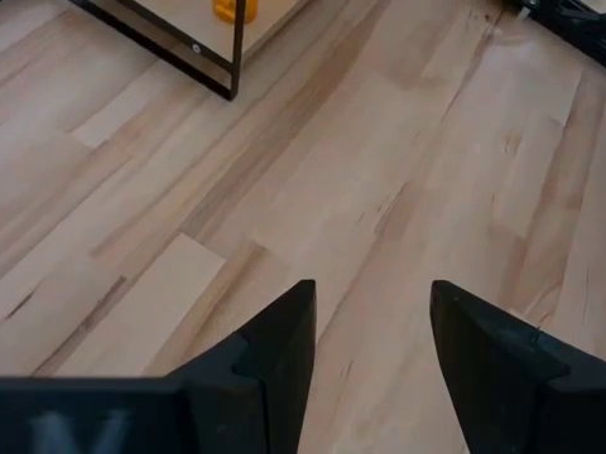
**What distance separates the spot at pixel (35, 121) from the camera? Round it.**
From the viewpoint of this photo, the spot at pixel (35, 121) is 34 cm away.

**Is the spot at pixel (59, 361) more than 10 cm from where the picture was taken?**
Yes.

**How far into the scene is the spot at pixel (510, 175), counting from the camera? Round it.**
The range from the camera to the spot at pixel (510, 175) is 42 cm.

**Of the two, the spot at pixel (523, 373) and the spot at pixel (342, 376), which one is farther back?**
Comparing the spot at pixel (342, 376) and the spot at pixel (523, 373), the more distant object is the spot at pixel (342, 376).

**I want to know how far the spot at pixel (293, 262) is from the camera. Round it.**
The camera depth at the spot at pixel (293, 262) is 33 cm.

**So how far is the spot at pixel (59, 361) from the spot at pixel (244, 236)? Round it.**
The real-world distance between the spot at pixel (59, 361) and the spot at pixel (244, 236) is approximately 15 cm.

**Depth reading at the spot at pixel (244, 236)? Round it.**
Along the camera's viewing axis, the spot at pixel (244, 236) is 34 cm out.

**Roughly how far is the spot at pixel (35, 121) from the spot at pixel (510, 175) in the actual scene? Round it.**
Going straight from the spot at pixel (35, 121) to the spot at pixel (510, 175) covers 44 cm.

